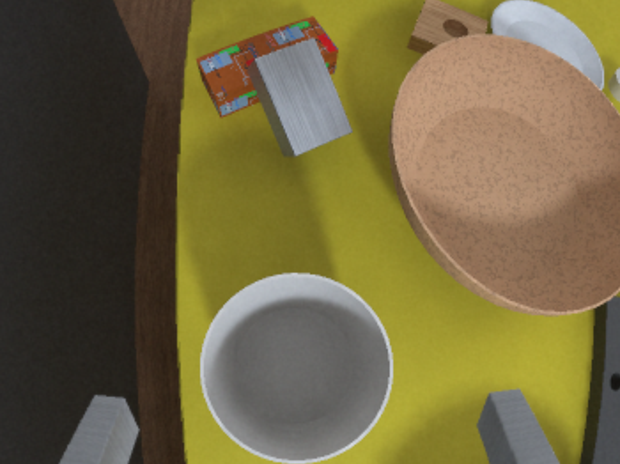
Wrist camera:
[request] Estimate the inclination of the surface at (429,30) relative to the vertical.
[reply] 89°.
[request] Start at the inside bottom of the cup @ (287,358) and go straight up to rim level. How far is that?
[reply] 89 mm.
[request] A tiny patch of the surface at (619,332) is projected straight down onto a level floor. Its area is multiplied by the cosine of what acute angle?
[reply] 0°.
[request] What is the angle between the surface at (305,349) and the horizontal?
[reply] 0°.
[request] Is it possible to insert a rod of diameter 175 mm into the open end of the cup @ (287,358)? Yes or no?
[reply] No.
